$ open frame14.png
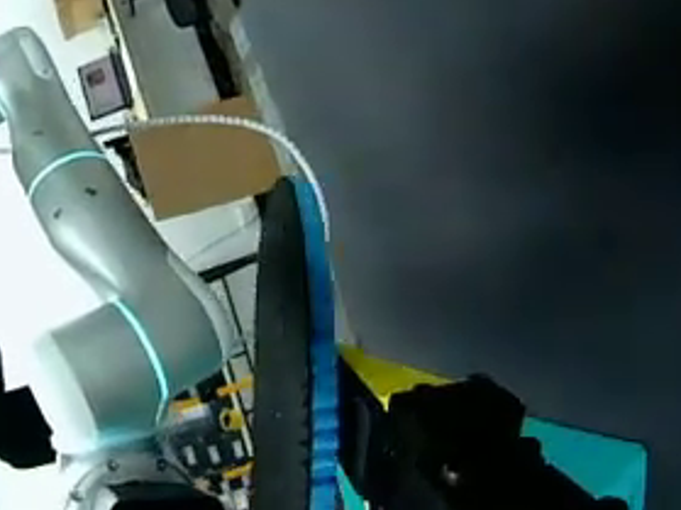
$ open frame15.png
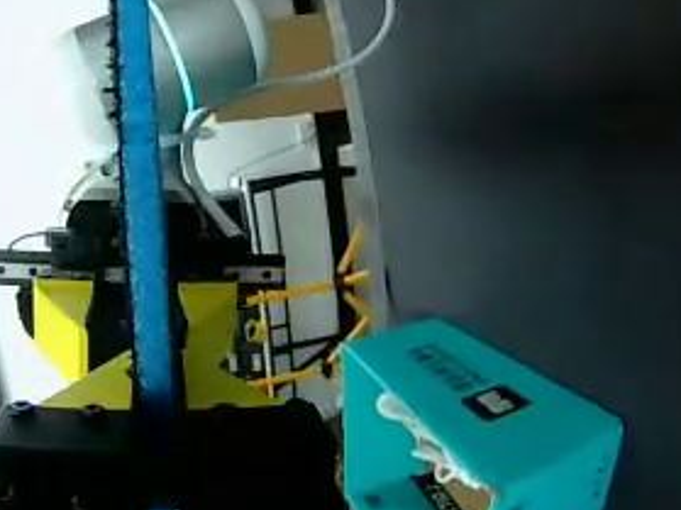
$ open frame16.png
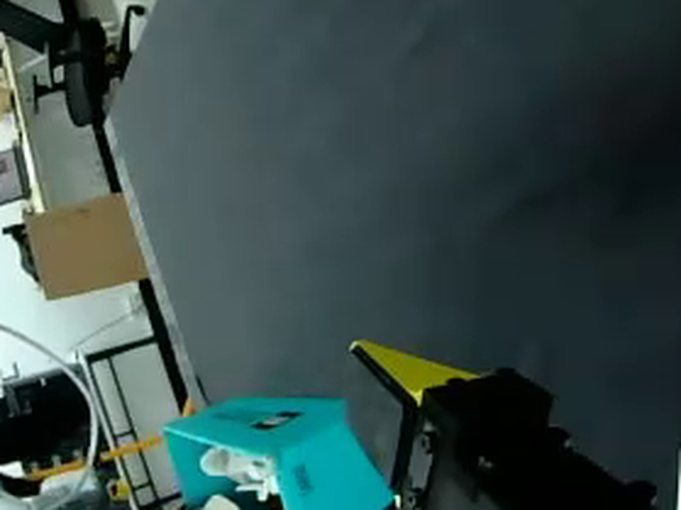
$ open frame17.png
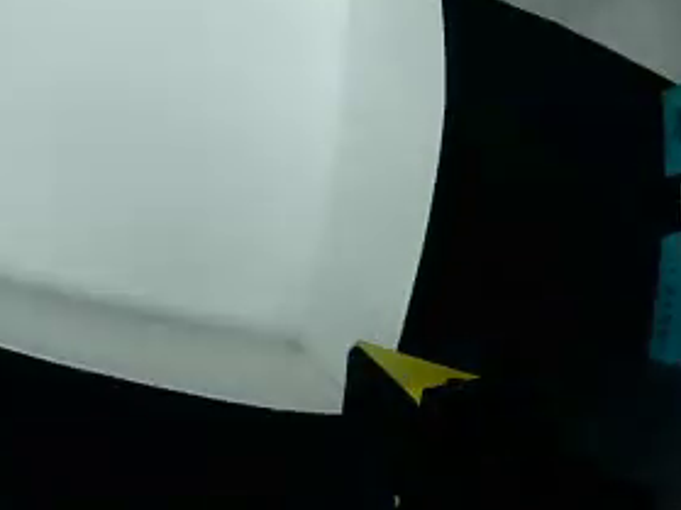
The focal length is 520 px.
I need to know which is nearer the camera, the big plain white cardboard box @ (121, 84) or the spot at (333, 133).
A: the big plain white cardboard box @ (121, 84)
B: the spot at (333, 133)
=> A
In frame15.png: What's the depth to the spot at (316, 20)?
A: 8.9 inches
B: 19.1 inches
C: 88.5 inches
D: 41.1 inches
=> C
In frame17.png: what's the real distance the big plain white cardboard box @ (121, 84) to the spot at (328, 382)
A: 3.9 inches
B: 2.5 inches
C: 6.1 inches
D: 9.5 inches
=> D
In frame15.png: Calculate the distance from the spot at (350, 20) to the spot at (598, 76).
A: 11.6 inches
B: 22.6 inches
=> B
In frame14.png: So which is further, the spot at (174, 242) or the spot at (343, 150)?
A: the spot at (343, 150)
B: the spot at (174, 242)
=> B
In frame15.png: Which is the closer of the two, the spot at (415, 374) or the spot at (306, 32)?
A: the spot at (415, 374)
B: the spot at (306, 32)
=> A
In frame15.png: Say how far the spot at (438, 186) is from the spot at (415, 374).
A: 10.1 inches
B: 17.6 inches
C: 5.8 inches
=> A
